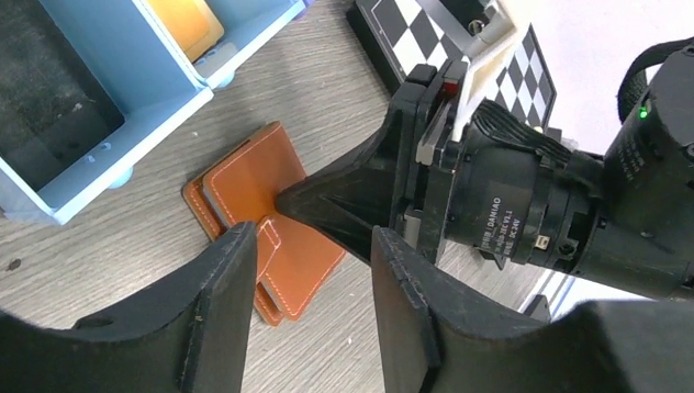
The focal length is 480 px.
[request] please estimate depth for the spot at pixel (342, 200)
Options: 87 cm | 47 cm | 26 cm | 161 cm
[reply] 26 cm
[request] Note to self: check how much farther the spot at pixel (546, 88) is from the camera than the spot at pixel (202, 34).
Options: 162 cm | 321 cm | 82 cm | 41 cm
[reply] 41 cm
[request] What's the 3D distance the spot at pixel (202, 34) to the spot at pixel (347, 255)?
Options: 19 cm | 5 cm | 12 cm | 8 cm
[reply] 19 cm
